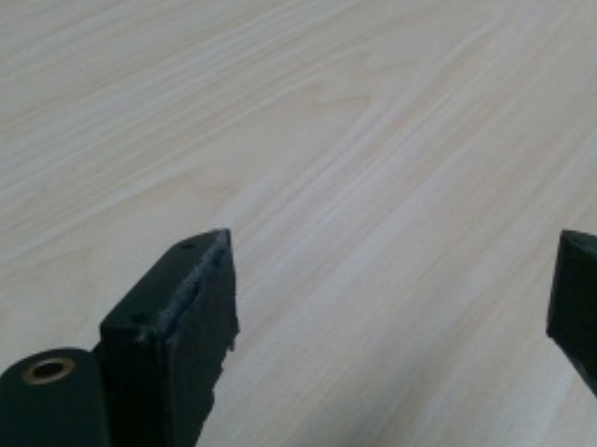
* **estimated 3D distance, point column 437, row 108 to point column 481, row 317:** 10.7 centimeters
* **distance camera to point column 367, row 182:** 19.9 centimeters
* **viewer distance to point column 437, row 108:** 22.8 centimeters
* **depth to point column 141, row 406:** 7.1 centimeters
* **distance from camera to point column 99, row 282:** 16.8 centimeters
* **camera depth of point column 38, row 115:** 21.3 centimeters
* **point column 488, row 45 depth:** 26.3 centimeters
